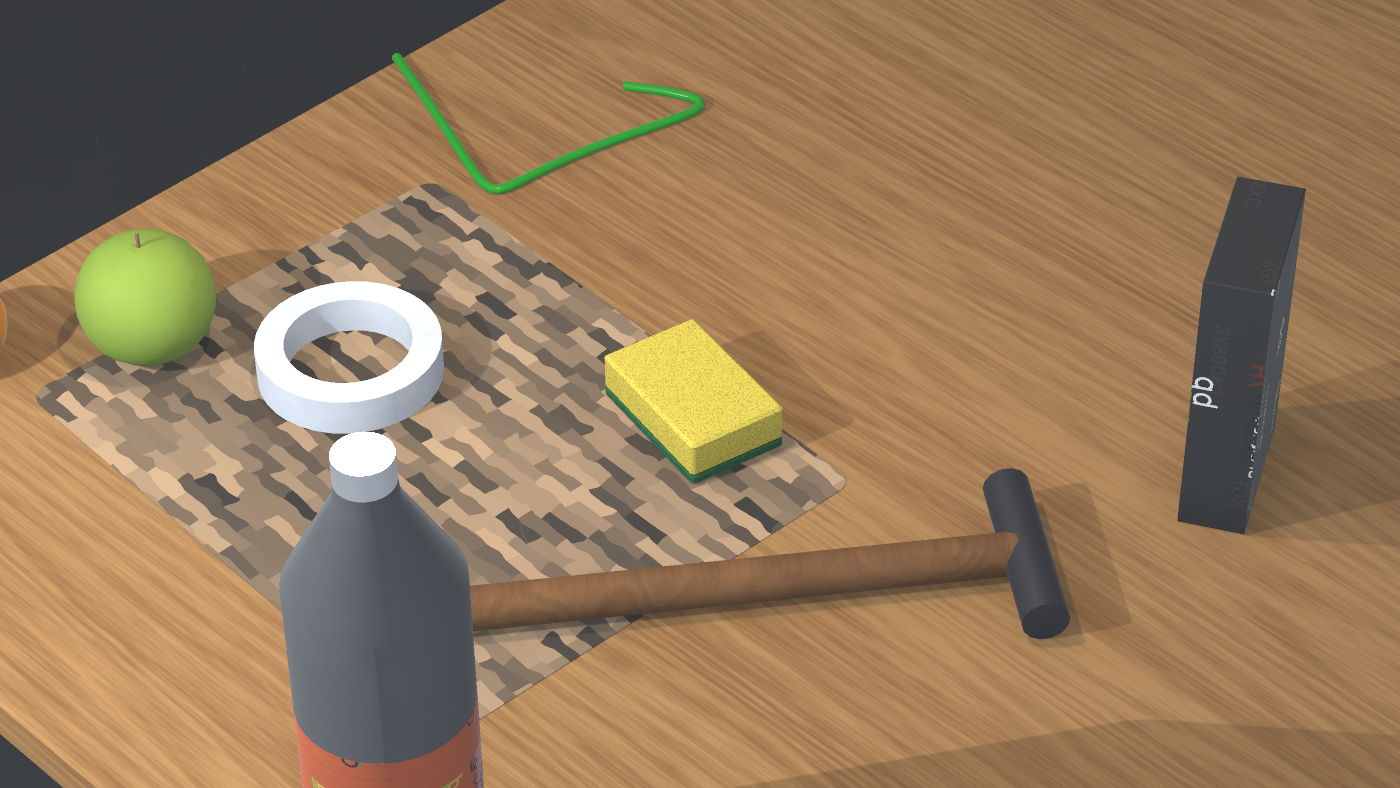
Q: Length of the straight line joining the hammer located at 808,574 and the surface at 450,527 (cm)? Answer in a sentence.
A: The distance from the hammer located at 808,574 to the surface at 450,527 is 21 cm.
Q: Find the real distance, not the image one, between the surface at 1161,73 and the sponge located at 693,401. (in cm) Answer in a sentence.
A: The straight-line distance between the surface at 1161,73 and the sponge located at 693,401 is 47 cm.
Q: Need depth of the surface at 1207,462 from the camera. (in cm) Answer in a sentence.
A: Measured from the camera, the surface at 1207,462 is 200 cm away.
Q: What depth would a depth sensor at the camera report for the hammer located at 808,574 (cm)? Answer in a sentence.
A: The depth of the hammer located at 808,574 is 197 cm.
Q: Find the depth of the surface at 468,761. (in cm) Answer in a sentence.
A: Looking through the camera, the surface at 468,761 is about 172 cm away.
